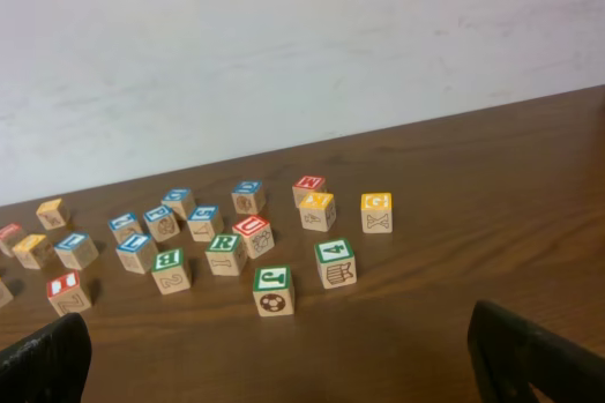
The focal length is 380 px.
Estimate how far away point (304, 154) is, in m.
0.593
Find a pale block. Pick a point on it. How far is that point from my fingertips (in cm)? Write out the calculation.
Where the fingertips would meet: at (268, 343), depth ~ 9.5 cm
Pale block: at (225, 253), depth ~ 36.1 cm
Forward = object depth - fingertip depth = 36.1 - 9.5 = 26.6 cm
Right of the fingertips ~ -4.2 cm
Down from the fingertips ~ 1.1 cm
Distance = sqrt(forward**2 + right**2 + down**2) = sqrt(26.6**2 + (-4.2)**2 + 1.1**2) = 27.0 cm
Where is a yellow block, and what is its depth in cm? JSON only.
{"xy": [374, 201], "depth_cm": 38.5}
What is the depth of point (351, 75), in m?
0.575
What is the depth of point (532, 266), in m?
0.313
